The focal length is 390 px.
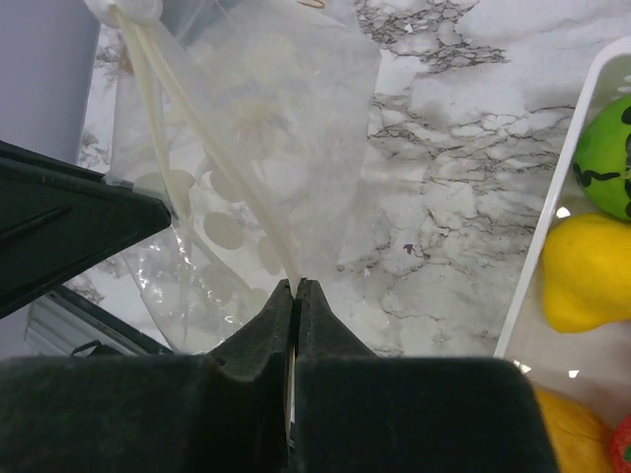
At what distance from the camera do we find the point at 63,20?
560 mm

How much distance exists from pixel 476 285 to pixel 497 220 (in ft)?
0.182

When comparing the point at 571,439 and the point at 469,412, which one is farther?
the point at 571,439

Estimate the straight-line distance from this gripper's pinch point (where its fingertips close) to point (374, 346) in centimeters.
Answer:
23.2

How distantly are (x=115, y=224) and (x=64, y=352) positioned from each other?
1.879 ft

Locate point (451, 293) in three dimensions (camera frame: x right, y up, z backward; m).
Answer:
(0.112, -0.046, -0.327)

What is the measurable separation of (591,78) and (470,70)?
0.122m

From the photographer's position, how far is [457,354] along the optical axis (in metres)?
0.325

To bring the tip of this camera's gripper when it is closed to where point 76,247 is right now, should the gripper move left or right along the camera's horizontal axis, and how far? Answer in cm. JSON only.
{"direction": "left", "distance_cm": 8.7}

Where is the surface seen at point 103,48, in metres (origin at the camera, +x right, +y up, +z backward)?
(-0.310, 0.274, -0.549)

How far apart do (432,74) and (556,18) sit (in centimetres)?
9.6

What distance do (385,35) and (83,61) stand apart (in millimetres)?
503

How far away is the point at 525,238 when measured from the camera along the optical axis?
301 millimetres

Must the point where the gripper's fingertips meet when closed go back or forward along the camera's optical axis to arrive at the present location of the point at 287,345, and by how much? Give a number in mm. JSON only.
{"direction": "back", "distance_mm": 63}

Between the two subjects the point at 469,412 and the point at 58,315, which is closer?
the point at 469,412

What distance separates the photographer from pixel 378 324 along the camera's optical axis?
357 millimetres

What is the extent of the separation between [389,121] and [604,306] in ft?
0.719

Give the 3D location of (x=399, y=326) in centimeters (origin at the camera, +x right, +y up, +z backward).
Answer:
(7.3, -7.9, -34.8)

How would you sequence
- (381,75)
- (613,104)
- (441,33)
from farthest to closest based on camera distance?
(381,75) > (441,33) > (613,104)

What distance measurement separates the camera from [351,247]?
14.53 inches

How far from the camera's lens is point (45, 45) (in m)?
0.551

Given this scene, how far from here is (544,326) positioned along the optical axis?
0.290 meters

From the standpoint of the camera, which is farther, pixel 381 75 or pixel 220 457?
pixel 381 75

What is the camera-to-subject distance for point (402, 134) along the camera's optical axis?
0.346m

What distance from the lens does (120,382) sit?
0.032m

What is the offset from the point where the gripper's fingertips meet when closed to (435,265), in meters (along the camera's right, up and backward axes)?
(0.106, -0.003, -0.184)

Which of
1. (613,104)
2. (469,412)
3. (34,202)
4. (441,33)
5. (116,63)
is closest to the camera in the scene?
(469,412)
